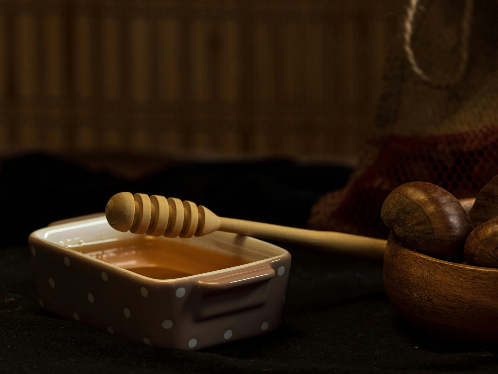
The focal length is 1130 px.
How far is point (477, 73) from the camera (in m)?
0.58
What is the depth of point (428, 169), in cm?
57.2
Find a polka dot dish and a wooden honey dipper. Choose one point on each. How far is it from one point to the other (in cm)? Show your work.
Polka dot dish: pixel (154, 291), depth ≈ 40.7 cm
Wooden honey dipper: pixel (209, 221), depth ≈ 45.6 cm
Offset in the image plane ≈ 2.5 cm
Depth offset = 45.6 − 40.7 = 4.9 cm
Total distance = √(offset in the image plane² + depth offset²) = √(2.5² + 4.9²) = 5.5 cm
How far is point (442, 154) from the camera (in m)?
0.56
